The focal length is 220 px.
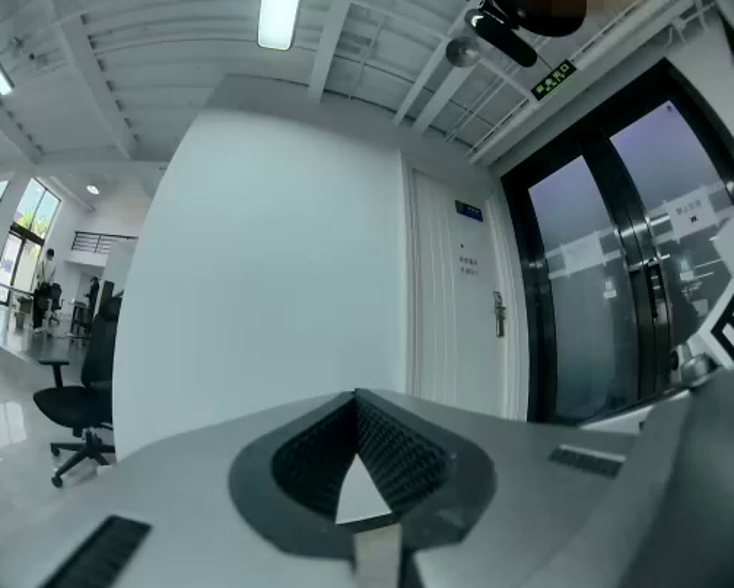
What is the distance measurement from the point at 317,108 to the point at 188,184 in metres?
1.090

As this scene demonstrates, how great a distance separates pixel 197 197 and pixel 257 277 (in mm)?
577

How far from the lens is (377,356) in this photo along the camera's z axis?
3.711ft

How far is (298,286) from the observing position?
1043 mm

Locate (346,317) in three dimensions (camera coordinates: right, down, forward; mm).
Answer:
(-103, 119, 1105)

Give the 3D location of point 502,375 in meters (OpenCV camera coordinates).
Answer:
(1.059, 0.645, 1.540)

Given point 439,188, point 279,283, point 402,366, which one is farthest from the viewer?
point 439,188

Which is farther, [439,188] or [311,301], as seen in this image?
[439,188]

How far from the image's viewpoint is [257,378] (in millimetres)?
890

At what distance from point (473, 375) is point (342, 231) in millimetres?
1293

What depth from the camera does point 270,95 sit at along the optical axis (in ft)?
3.922

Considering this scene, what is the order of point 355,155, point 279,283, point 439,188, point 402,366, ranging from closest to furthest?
point 279,283, point 402,366, point 355,155, point 439,188

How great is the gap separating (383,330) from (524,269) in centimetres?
154.5

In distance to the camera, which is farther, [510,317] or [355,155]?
[510,317]

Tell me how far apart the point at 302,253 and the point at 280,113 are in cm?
110.4

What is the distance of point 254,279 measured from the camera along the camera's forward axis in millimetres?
968

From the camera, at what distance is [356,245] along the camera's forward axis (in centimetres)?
120.8

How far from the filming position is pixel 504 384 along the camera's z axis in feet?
5.026

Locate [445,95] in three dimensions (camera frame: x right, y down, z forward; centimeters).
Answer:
(62.5, -150.0, 127.1)

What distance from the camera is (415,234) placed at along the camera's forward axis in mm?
1403

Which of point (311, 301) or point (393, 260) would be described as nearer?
point (311, 301)

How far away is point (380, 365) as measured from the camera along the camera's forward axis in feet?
3.702

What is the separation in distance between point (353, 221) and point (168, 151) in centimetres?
181.4
